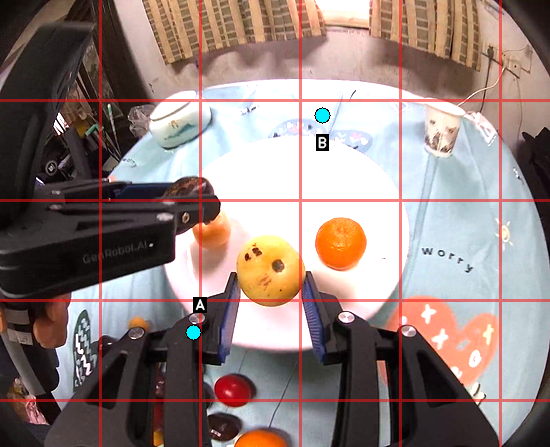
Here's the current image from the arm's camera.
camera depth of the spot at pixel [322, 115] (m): 0.340
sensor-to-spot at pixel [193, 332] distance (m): 0.066
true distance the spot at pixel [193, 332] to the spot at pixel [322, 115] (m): 0.382
